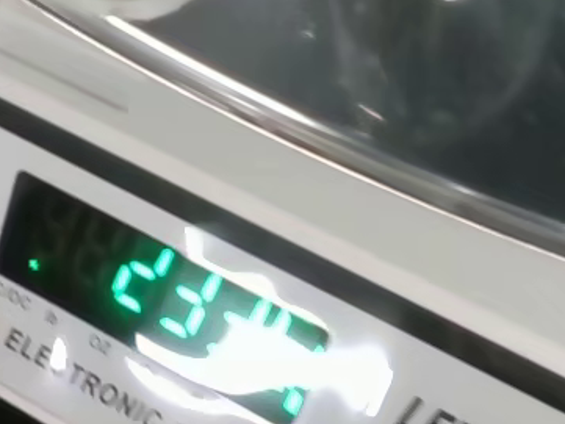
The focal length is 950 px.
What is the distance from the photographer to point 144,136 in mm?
193

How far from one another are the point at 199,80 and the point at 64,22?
30 mm

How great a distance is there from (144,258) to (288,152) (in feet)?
0.131

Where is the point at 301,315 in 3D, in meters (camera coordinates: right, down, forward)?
(0.004, 0.020, 0.189)

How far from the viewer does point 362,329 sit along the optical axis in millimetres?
185

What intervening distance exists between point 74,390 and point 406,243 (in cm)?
8.4

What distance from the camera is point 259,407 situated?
0.196 metres

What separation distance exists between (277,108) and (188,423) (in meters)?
0.071

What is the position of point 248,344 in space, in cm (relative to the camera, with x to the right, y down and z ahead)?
(-0.7, 2.7, 19.4)

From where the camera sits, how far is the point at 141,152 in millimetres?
194

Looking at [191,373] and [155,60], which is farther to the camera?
[191,373]

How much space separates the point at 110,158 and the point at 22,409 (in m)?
0.065

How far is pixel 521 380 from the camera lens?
176 mm

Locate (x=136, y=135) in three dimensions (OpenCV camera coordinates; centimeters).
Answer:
(-3.0, -1.6, 19.4)

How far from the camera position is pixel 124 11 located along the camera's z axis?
18.8 centimetres

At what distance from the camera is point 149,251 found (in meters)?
0.198

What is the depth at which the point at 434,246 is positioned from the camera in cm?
17.7

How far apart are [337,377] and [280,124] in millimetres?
52

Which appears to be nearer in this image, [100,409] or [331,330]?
[331,330]

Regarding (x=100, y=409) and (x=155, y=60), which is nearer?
(x=155, y=60)

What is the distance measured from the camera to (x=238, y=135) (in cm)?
18.7
